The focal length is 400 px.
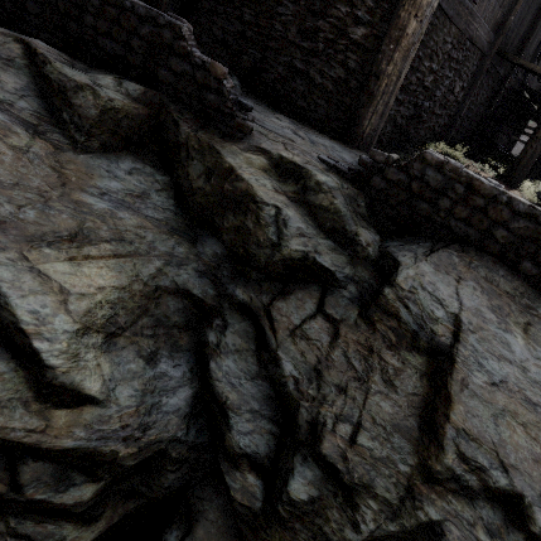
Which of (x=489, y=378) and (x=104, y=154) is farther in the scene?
(x=104, y=154)

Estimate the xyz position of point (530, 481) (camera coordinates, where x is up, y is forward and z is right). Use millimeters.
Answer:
(-1767, 3086, 2179)

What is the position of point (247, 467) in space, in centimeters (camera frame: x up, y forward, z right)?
(-198, 395, -22)

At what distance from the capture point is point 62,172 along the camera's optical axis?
13.9 ft

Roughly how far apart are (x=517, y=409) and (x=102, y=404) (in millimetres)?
3692

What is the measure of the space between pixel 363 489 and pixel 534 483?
1.42m

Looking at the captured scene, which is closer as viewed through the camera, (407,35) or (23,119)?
(23,119)

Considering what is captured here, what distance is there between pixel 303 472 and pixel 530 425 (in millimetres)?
2092

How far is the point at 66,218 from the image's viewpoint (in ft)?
13.1

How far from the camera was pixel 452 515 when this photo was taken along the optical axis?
123 inches

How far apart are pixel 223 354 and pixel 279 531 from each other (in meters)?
1.83

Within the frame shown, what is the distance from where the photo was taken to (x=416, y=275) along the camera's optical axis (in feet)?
13.8

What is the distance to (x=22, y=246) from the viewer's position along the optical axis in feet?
11.7

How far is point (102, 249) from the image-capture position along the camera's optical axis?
13.2 ft

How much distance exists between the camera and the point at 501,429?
10.9 feet

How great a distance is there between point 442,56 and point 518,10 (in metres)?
4.05

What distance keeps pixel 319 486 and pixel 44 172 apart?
393 centimetres

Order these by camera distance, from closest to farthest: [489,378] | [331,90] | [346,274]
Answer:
[489,378] < [346,274] < [331,90]

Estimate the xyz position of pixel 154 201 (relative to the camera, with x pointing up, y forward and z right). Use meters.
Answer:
(0.77, 4.79, -1.29)

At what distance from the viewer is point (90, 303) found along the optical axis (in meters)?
3.68

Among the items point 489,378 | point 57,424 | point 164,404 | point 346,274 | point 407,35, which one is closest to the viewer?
point 57,424

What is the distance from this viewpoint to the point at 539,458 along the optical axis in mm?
3178

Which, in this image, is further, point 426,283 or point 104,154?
point 104,154
